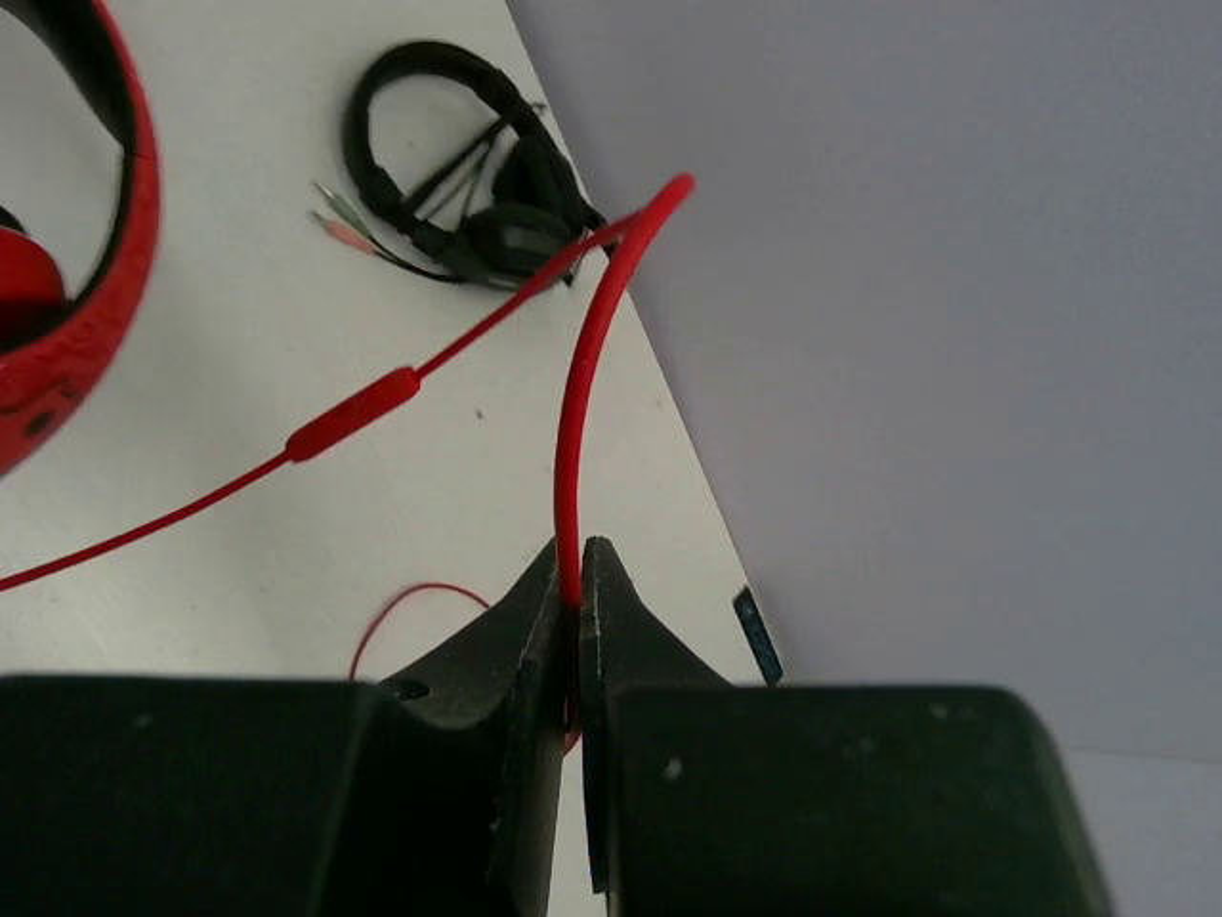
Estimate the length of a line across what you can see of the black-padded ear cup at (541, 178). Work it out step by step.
Actual size ~ 6.5 cm
Edges: (502, 164), (579, 193)
Apparent size = sqrt((579 - 502)**2 + (193 - 164)**2) = 82 px
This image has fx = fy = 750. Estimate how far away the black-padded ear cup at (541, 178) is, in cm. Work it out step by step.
Distance from the camera = focal length * actual size / apparent size = 750 * 6.5 / 82 = 59.5 cm
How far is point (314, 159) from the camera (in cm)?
49.8
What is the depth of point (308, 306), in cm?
47.9
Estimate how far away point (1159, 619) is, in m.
0.544
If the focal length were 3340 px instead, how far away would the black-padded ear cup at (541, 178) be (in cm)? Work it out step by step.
Distance from the camera = focal length * actual size / apparent size = 3340 * 6.5 / 82 = 264.8 cm
